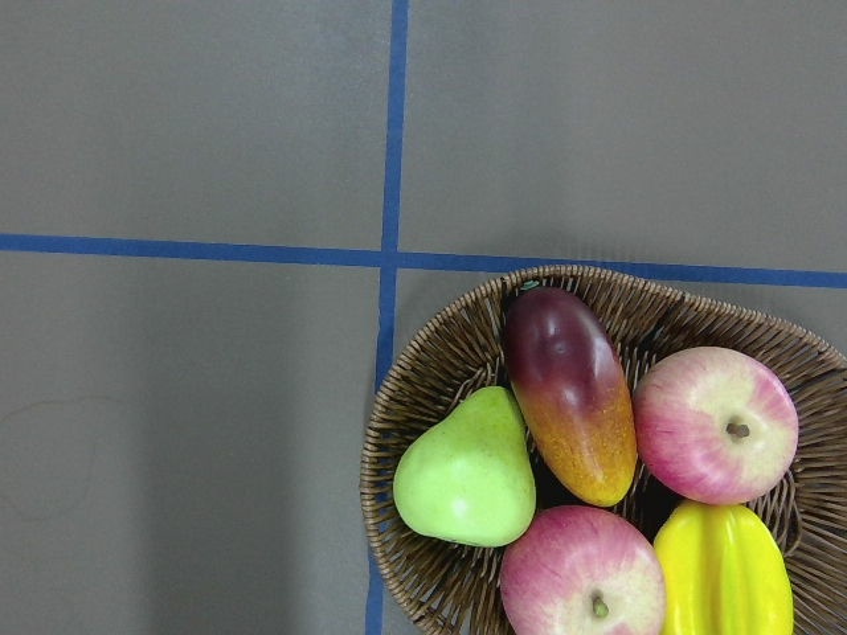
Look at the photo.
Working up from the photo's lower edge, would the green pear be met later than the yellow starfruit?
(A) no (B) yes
(B)
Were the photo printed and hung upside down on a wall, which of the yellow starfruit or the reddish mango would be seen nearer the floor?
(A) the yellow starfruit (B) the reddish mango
(B)
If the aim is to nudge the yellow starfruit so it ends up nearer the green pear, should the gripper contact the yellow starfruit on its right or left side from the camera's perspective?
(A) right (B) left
(A)
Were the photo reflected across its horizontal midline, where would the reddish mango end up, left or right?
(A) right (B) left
(A)
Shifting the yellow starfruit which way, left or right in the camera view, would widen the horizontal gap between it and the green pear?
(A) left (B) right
(B)
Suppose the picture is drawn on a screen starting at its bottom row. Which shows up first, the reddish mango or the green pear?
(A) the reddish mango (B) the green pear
(B)
